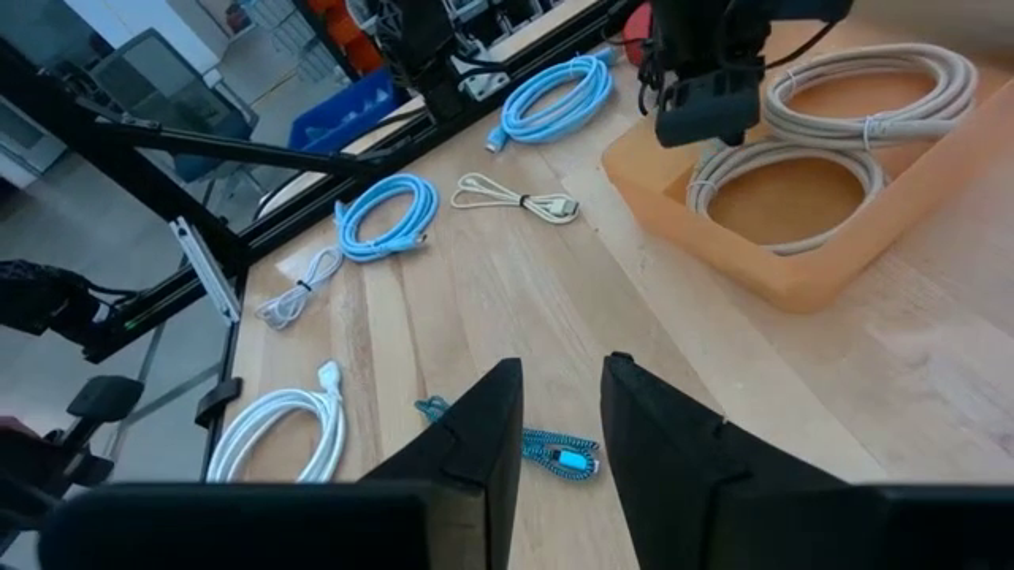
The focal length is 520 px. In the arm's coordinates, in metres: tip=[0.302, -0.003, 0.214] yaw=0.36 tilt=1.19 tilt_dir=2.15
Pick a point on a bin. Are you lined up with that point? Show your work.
Bin: at (824, 260)
Spot straight below the gripper: below the image
Offset right in the image: about 0.097 m
Offset up in the image: about 0.149 m
Image right, in the arm's axes = (cos(yaw), sin(yaw)) = (cos(0.36), sin(0.36)) = (0.936, 0.352)
Image up, in the arm's axes = (-sin(yaw), cos(yaw)) = (-0.352, 0.936)
Move = offset right * image right + offset up * image up = 0.097 * (0.936, 0.352) + 0.149 * (-0.352, 0.936) = (0.038, 0.174) m
New position = tip + move = (0.302, -0.003) + (0.038, 0.174) = (0.340, 0.171) m
Distance to move = sqrt(0.038^2 + 0.174^2) = 0.178 m
Lined up (within 0.02 m)? 0.178 >= 0.02, so no
